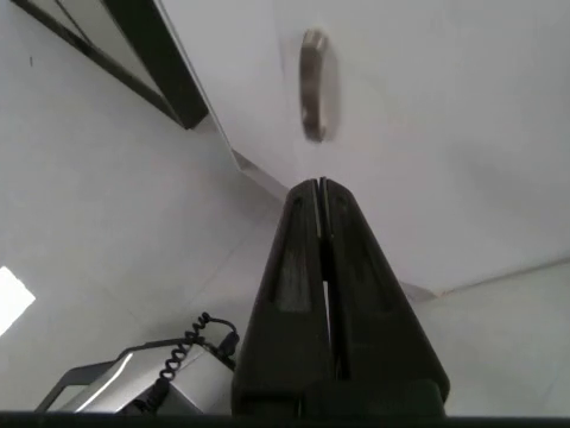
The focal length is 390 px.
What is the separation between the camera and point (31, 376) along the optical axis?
103.8 centimetres

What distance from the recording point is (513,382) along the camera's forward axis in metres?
0.852

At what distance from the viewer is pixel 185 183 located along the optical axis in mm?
1113

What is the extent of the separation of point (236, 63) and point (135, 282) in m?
0.764

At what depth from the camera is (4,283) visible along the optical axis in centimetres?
112.0

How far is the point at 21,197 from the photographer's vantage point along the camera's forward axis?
1184 mm

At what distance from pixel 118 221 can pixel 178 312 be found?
0.321m

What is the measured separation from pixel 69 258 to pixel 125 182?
264 mm

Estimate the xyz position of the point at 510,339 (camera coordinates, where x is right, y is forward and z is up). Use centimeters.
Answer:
(51.5, 87.8, -28.7)

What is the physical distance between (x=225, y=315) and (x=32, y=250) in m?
0.614

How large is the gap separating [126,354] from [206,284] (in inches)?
9.92

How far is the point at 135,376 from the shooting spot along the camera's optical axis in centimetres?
81.5

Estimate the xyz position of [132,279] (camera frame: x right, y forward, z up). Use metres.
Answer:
(-0.415, 1.062, -0.180)

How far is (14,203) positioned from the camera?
1.183m

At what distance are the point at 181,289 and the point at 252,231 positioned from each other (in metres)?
0.243

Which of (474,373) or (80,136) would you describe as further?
(80,136)

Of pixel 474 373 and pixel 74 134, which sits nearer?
pixel 474 373

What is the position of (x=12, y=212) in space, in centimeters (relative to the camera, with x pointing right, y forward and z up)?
(-82.2, 117.7, 0.5)

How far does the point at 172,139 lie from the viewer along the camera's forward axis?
3.785 ft

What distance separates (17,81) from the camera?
1.307 m

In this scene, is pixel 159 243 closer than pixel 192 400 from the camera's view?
No
